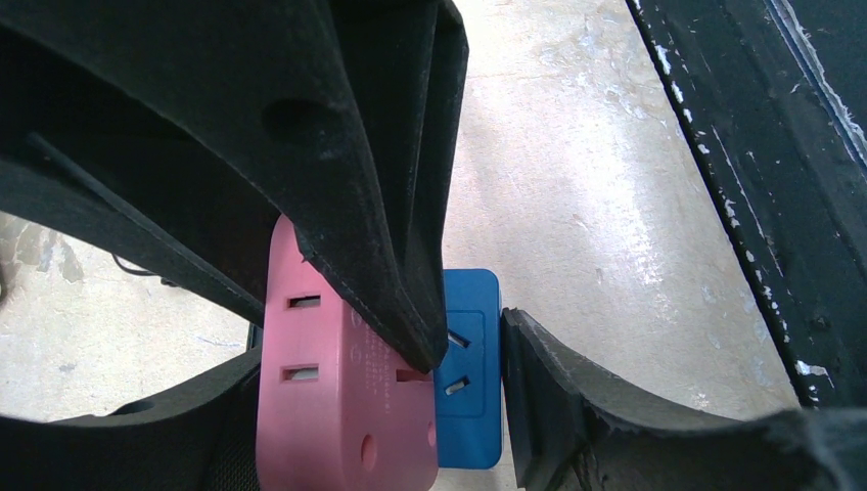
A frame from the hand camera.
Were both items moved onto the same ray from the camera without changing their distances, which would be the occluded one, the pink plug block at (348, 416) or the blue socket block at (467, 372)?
the blue socket block
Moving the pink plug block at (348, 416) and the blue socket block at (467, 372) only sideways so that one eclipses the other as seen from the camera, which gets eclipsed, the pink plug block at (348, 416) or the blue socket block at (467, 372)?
the blue socket block
